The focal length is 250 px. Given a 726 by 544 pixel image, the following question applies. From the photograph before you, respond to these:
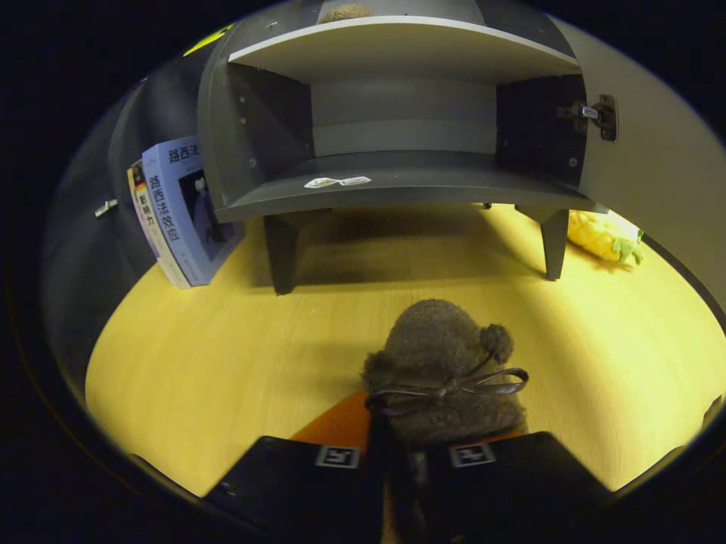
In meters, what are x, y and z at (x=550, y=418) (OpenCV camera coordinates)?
(0.137, 0.130, 0.114)

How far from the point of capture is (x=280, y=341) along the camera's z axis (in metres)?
0.222

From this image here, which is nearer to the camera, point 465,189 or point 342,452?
point 342,452

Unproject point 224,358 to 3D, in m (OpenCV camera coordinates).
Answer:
(-0.142, 0.095, 0.207)

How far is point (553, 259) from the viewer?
0.779 ft

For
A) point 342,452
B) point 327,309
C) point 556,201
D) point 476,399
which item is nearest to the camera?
point 342,452

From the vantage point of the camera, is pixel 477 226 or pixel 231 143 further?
pixel 477 226

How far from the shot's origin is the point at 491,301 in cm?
23.5

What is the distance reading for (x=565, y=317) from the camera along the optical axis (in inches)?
7.68

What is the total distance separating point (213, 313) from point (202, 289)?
0.240 ft

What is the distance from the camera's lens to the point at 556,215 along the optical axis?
8.32 inches

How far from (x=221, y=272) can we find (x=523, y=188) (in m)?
0.406

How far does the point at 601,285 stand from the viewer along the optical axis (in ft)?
0.725

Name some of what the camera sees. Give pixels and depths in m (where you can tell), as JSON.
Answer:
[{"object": "yellow plush toy", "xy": [603, 236], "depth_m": 0.242}, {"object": "pale wooden tabletop", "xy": [217, 363], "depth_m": 0.202}, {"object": "furry brown shoe", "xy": [445, 370]}, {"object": "open dark grey shoe cabinet", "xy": [399, 181], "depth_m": 0.190}]

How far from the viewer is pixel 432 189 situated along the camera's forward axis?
17.7cm

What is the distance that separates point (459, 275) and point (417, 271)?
52 mm

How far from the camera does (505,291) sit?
0.804 feet

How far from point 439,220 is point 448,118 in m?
0.234
